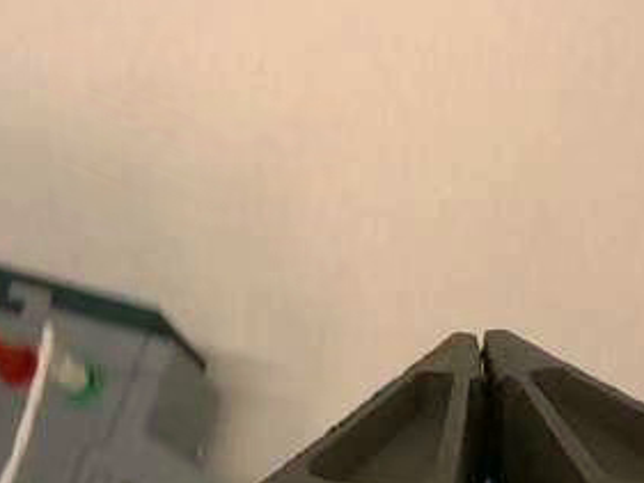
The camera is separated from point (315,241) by 0.43 metres.
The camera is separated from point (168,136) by 0.46 metres.
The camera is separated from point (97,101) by 0.47 metres.
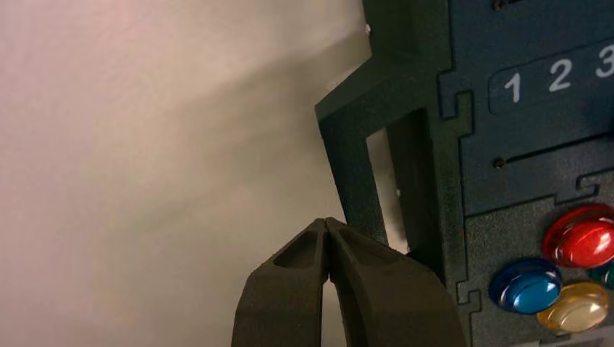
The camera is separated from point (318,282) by 0.08 metres.
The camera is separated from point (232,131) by 0.20 metres.
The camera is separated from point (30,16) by 0.17 metres.
